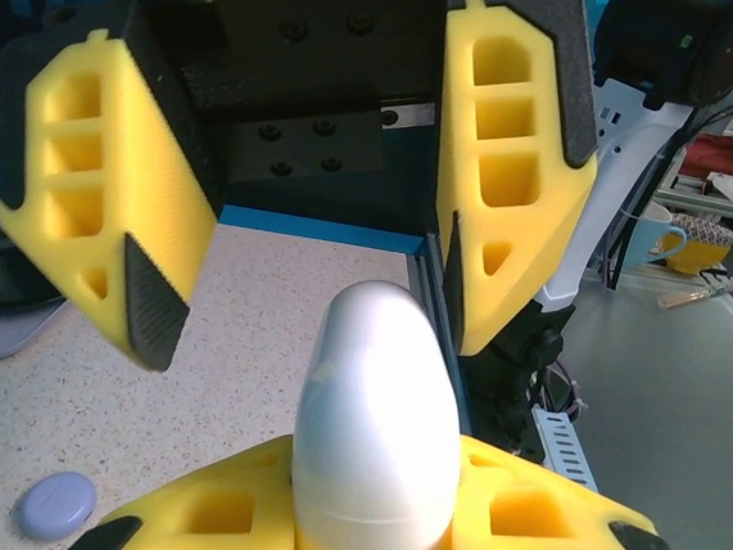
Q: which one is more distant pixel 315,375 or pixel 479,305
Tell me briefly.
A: Pixel 479,305, by depth.
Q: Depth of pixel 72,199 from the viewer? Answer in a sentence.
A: The camera is 9.5 centimeters from pixel 72,199.
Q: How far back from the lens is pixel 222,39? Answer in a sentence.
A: It's about 12.6 centimeters away.
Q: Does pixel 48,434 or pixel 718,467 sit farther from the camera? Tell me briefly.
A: Farther: pixel 718,467
